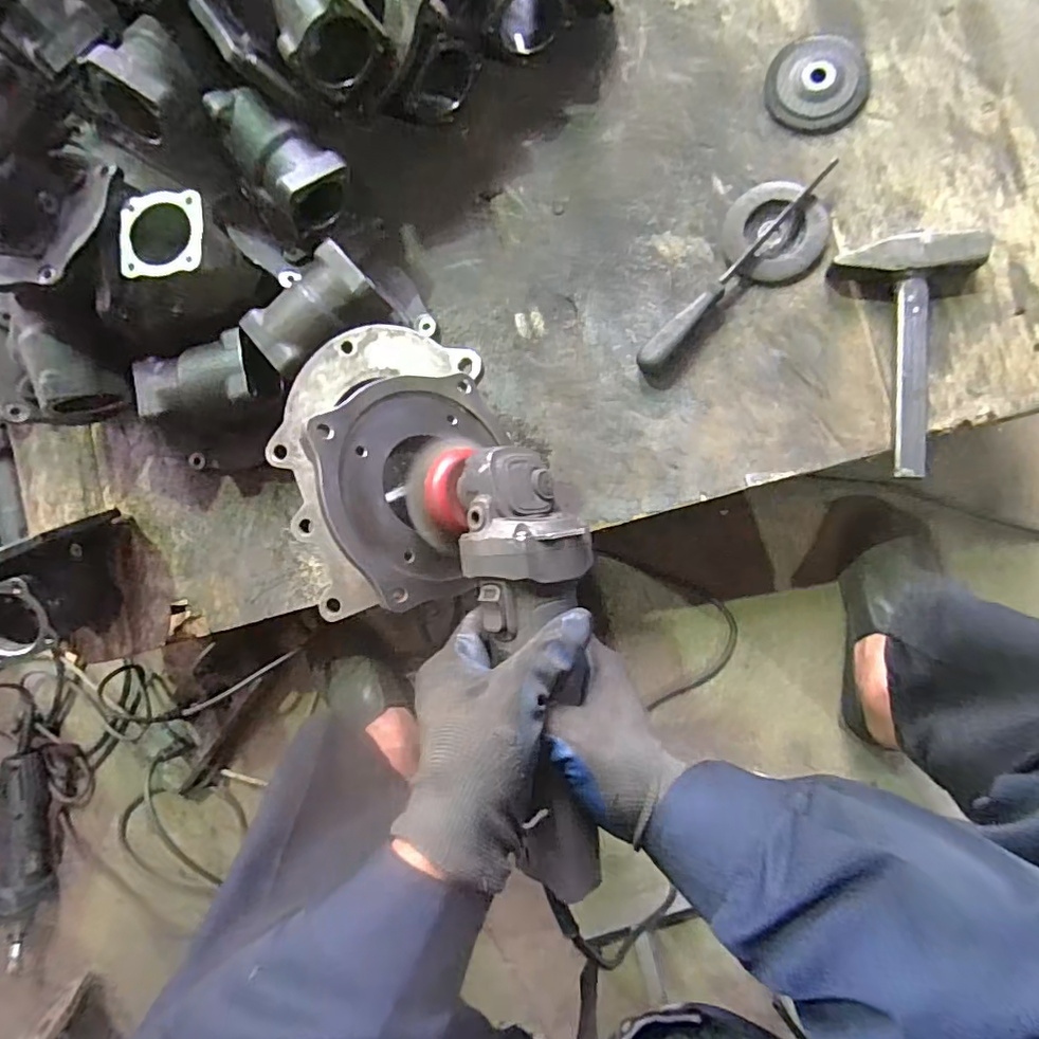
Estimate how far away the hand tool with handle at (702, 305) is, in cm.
59.3
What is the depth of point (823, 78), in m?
0.588
